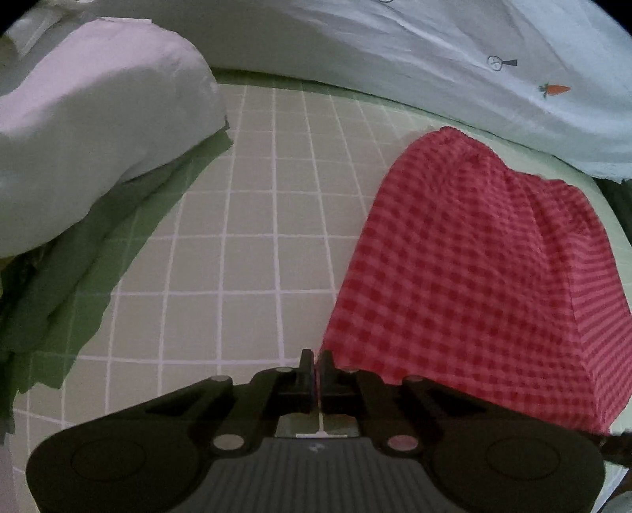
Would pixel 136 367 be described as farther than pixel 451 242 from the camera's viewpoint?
No

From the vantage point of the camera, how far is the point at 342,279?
0.685 ft

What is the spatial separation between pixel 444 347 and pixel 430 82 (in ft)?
1.169

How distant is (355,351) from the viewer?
176mm

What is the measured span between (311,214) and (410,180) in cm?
10.3

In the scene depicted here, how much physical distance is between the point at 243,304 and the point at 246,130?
197 mm

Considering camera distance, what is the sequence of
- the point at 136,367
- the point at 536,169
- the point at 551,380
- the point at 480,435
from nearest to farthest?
1. the point at 480,435
2. the point at 136,367
3. the point at 551,380
4. the point at 536,169

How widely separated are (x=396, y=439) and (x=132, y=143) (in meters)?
0.229

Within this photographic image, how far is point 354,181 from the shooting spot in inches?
10.24

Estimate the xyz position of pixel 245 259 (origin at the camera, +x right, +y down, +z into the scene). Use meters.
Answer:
(-0.049, -0.020, 0.201)

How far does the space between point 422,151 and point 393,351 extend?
215mm

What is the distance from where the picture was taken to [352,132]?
0.992 feet

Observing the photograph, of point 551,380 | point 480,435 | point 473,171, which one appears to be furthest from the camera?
point 473,171

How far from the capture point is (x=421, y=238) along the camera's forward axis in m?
0.234

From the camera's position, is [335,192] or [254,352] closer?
[254,352]

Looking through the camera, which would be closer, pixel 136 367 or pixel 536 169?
pixel 136 367

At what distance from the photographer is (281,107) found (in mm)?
305

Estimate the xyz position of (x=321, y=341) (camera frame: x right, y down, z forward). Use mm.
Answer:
(3, 34, 183)

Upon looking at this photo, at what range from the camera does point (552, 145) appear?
1.314ft

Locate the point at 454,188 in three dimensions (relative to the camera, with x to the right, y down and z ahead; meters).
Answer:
(0.145, -0.106, 0.276)

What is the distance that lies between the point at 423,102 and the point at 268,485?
1.540 ft

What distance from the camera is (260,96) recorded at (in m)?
0.312

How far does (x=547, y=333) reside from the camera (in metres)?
0.211
